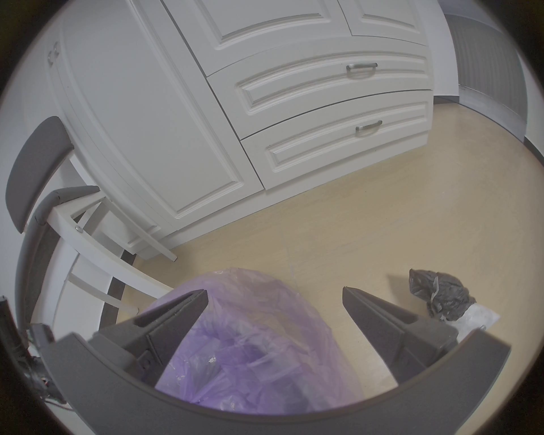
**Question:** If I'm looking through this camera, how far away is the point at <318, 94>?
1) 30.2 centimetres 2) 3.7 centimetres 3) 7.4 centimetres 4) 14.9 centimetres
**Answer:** 1) 30.2 centimetres

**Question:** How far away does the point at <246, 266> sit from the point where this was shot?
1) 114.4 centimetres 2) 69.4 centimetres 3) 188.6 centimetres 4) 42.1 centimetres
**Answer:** 4) 42.1 centimetres

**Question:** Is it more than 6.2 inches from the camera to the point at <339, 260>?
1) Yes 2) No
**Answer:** 1) Yes

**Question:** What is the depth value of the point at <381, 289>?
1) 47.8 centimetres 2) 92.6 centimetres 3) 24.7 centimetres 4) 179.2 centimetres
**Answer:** 3) 24.7 centimetres

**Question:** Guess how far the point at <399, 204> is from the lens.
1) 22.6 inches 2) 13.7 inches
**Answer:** 2) 13.7 inches

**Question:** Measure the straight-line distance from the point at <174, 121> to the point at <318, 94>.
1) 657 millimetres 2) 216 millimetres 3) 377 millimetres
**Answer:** 3) 377 millimetres

